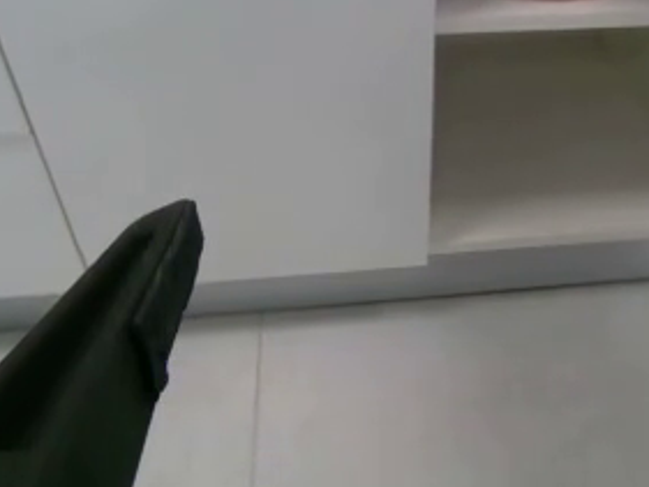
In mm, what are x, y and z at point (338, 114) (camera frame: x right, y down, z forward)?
(17, -126, 758)

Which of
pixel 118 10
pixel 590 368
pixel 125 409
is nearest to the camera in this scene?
pixel 125 409

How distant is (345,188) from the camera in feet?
2.666

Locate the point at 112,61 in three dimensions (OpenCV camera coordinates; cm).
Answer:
(-18.5, -16.3, 72.3)

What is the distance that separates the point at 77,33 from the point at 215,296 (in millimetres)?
365

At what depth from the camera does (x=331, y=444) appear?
83.5 cm

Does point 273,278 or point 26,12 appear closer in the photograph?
point 26,12

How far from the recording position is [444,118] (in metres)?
1.056

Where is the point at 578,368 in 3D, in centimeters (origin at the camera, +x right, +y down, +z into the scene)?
(30.6, 15.0, 87.4)

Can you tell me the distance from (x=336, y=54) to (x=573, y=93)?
0.501 m

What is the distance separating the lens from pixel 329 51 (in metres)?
0.716

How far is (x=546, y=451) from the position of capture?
0.801 m

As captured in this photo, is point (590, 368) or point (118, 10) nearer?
point (118, 10)

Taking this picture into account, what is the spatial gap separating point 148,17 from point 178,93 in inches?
2.94

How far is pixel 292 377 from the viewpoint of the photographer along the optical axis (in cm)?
90.5

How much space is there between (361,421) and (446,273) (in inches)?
8.71

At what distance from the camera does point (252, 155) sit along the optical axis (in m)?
0.786

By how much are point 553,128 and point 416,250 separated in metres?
0.309

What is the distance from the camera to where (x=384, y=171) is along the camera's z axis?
0.801 m

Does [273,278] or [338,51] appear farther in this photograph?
[273,278]

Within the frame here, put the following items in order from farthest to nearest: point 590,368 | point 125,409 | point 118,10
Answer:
point 590,368
point 118,10
point 125,409

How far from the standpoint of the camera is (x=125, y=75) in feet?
2.403

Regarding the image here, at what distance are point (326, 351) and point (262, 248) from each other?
158mm
